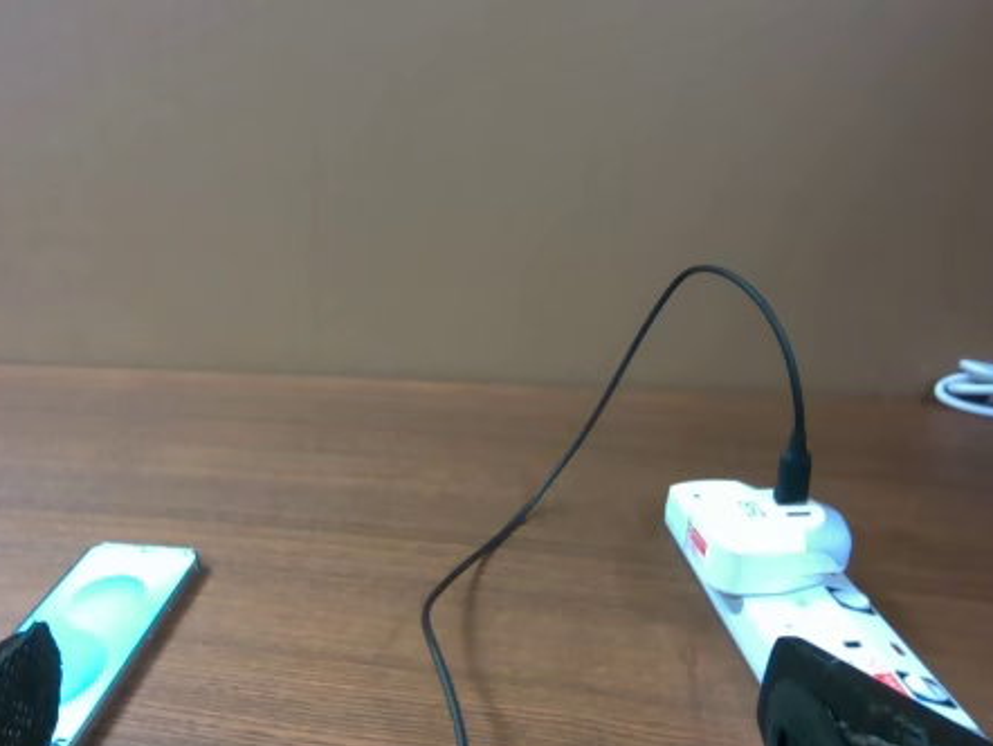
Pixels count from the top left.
end effector to the phone axial ... 0.223 meters
left or right the phone ... Left
the white adapter at column 764, row 549 L/R ... Right
